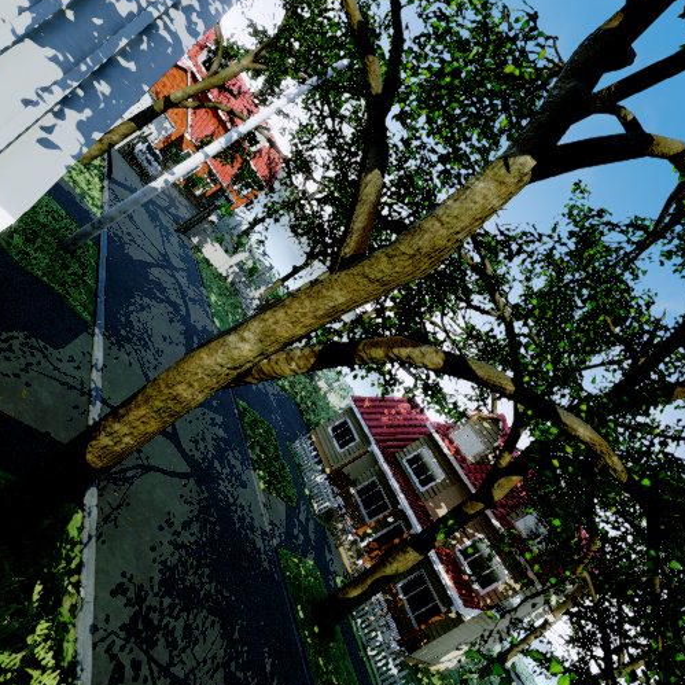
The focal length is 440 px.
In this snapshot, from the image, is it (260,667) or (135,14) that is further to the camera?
(260,667)

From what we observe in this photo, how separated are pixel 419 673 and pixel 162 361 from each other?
1652 cm

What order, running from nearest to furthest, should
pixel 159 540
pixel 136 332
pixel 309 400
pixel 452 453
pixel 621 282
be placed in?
pixel 159 540 < pixel 621 282 < pixel 136 332 < pixel 452 453 < pixel 309 400

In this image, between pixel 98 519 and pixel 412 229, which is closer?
pixel 412 229

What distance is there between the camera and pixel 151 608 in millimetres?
7254

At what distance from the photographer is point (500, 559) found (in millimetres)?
17681

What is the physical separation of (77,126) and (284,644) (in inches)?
445

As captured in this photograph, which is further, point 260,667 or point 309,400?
point 309,400

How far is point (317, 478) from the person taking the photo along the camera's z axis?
19.3 metres

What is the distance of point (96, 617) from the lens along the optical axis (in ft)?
20.5

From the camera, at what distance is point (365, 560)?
18.0 meters

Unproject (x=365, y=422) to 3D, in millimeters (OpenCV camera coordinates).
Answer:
(1342, 4651, 25002)

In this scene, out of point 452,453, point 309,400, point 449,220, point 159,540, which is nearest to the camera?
point 449,220

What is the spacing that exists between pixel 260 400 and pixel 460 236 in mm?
17532

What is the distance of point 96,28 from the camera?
443cm

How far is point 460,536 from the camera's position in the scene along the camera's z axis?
742 inches

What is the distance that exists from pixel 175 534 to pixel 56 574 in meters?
3.16

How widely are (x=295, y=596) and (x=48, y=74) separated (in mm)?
12962

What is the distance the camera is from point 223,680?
774 cm

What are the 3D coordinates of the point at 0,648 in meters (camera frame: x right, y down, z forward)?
(-3.77, 3.39, 4.66)

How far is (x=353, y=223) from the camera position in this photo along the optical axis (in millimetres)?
5212

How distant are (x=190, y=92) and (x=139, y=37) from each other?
14821 millimetres

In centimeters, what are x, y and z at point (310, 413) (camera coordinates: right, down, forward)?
(-212, 490, 2931)
